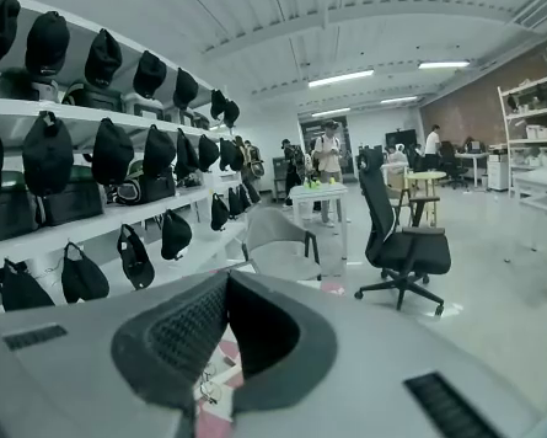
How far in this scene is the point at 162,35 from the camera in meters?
1.202

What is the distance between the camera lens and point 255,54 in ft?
7.081

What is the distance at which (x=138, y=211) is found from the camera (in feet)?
2.080

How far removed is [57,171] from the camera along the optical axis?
10.85 inches

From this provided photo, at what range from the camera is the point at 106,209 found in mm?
706

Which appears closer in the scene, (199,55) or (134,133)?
(134,133)

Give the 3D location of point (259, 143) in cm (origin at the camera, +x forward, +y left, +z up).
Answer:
(440.4, 29.1, 188.5)

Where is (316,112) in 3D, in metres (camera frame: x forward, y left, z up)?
(4.195, -1.175, 2.564)

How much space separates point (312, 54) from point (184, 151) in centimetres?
308.3

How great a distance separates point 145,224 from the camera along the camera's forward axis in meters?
3.033

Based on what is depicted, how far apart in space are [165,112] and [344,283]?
80.54 inches

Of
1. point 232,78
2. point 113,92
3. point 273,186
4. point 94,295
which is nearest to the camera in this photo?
point 94,295

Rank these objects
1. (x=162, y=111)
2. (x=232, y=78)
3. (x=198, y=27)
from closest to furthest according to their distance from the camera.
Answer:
(x=162, y=111) < (x=198, y=27) < (x=232, y=78)

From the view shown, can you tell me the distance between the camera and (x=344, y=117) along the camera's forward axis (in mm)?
4285

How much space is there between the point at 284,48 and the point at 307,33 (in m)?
0.442

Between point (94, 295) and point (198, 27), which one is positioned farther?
point (198, 27)

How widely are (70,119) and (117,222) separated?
1.348 feet

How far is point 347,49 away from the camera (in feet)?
7.731

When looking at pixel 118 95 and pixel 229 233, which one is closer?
pixel 118 95

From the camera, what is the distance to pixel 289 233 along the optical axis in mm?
1466

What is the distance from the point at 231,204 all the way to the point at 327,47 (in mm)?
2994

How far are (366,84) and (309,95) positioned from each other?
1.440 m

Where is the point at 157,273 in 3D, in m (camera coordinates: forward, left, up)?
(0.887, 0.608, -0.325)
